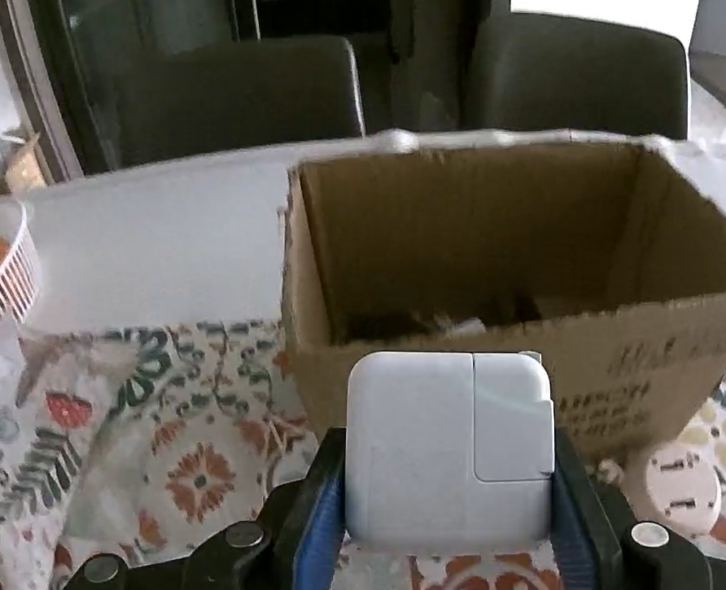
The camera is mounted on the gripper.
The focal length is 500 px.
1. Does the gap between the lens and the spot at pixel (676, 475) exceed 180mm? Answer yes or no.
Yes.
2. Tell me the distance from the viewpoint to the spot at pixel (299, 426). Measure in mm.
338mm.
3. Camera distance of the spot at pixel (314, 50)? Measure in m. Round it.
0.61m.
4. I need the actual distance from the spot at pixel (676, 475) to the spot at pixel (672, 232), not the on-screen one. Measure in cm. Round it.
15cm.
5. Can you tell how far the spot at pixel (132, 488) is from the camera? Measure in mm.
314mm.
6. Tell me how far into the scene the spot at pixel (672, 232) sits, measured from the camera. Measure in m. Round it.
0.27m.
